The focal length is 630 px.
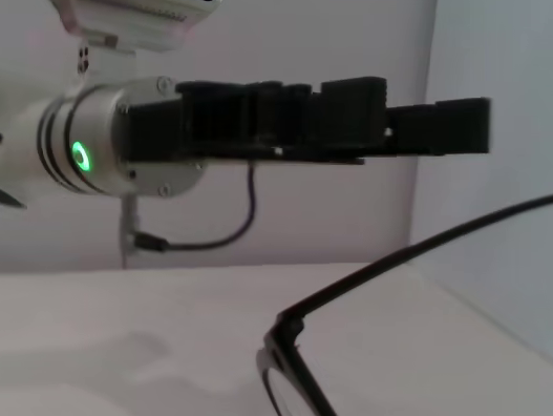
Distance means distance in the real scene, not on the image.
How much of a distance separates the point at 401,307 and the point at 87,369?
0.332 meters

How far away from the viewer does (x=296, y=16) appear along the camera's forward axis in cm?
69.8

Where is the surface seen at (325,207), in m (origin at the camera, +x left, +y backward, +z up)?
(-0.060, -0.769, 0.001)

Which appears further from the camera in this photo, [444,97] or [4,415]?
[444,97]

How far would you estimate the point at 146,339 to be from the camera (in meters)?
0.555

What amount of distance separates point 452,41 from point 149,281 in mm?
419

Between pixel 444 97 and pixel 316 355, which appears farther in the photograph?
pixel 444 97

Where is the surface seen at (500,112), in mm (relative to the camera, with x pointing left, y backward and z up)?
(-219, -629, 93)

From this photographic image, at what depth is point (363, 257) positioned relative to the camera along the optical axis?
795mm

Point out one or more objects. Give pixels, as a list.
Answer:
- glasses (296, 373)

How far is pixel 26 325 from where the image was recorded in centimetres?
56.6

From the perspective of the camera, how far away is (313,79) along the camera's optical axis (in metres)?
0.723

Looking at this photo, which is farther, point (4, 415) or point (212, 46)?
point (212, 46)

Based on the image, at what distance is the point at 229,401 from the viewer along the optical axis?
0.478 metres

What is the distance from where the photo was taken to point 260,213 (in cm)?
75.6

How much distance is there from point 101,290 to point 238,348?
17.3 centimetres

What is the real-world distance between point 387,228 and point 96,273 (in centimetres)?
35.2

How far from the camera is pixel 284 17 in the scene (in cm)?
69.5
